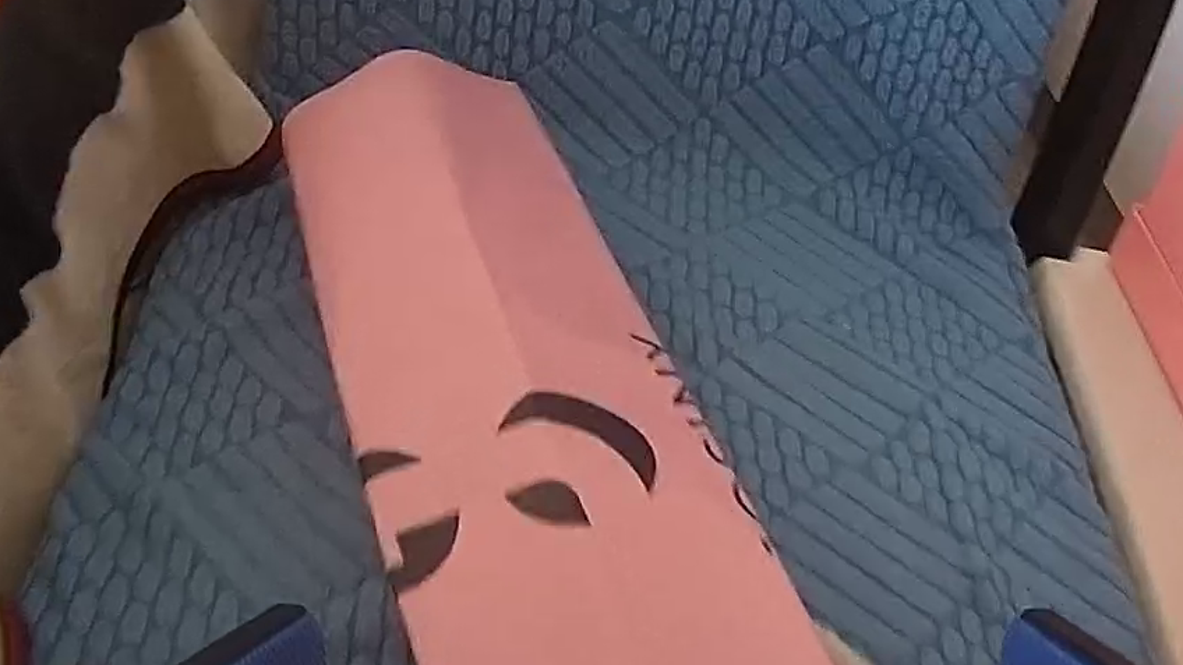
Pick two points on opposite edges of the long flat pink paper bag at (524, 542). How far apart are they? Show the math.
Real size ≈ 9.7 cm
Endpoints: (397, 600), (720, 455)
Apparent size = √((720 − 397)² + (600 − 455)²) = 354 px
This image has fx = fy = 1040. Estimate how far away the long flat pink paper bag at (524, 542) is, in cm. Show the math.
Depth = focal length × real size / apparent size = 1040 × 9.7 / 354 = 28.5 cm
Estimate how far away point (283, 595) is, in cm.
28.2
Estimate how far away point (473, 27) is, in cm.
43.3
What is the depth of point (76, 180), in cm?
31.1
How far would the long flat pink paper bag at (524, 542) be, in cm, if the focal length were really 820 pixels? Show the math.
Depth = focal length × real size / apparent size = 820 × 9.7 / 354 = 22.5 cm
